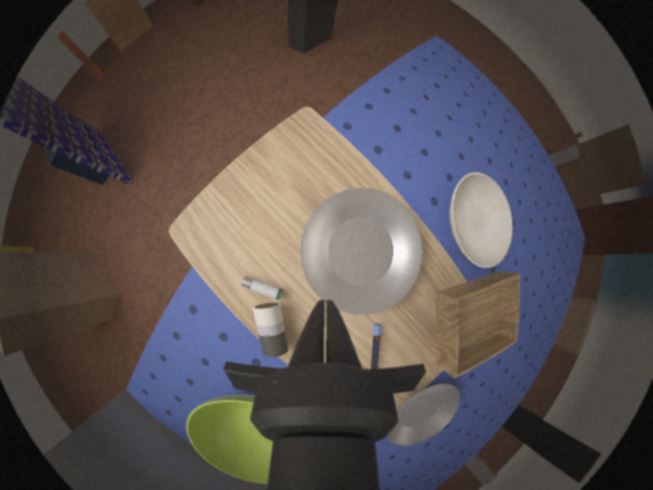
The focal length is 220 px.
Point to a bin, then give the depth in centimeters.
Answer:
(476,321), 29.2 centimeters

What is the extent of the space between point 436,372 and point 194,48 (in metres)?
2.411

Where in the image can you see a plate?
(361, 250)

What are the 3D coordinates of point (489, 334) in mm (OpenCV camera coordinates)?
(292, 160, 295)

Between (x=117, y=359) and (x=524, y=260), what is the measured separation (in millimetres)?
2210

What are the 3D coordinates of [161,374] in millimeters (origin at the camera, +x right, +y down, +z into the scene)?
(-265, 207, 238)

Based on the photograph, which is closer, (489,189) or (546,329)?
(489,189)

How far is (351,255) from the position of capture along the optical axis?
0.891 feet

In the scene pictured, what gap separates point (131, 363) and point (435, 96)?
2.054 m

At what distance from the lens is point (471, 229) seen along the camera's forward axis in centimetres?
29.6

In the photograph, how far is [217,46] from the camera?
1096 mm

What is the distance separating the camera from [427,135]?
29.8 centimetres

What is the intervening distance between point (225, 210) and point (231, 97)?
1.330 metres

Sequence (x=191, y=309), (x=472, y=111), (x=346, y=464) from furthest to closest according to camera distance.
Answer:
(x=472, y=111)
(x=191, y=309)
(x=346, y=464)

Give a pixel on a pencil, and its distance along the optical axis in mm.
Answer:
(375, 345), 264 mm

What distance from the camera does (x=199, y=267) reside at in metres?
0.254

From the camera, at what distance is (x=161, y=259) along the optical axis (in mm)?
1025

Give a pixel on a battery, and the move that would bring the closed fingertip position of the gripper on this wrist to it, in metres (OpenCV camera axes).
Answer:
(261, 287), offset (-0.076, 0.012, 0.104)

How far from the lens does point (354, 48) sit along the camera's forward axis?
3.972 feet

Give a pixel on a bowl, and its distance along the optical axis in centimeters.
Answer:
(231, 438), 23.2 centimeters

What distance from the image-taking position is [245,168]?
0.870 feet

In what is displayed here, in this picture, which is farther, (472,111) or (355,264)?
(472,111)
